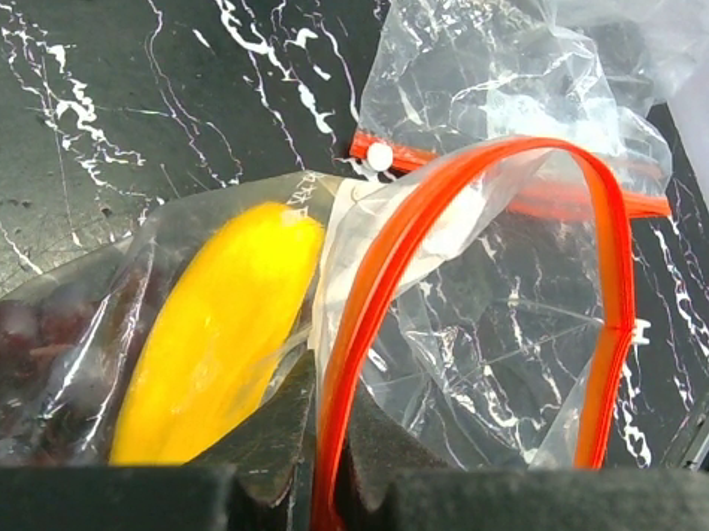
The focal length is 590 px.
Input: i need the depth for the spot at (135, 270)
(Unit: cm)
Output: 22.9 cm
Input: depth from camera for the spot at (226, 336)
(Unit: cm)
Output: 18.1 cm
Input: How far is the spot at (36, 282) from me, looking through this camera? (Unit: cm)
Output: 21.4 cm
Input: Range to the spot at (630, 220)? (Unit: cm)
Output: 50.4 cm
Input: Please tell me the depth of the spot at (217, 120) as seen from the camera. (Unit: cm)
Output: 27.5 cm
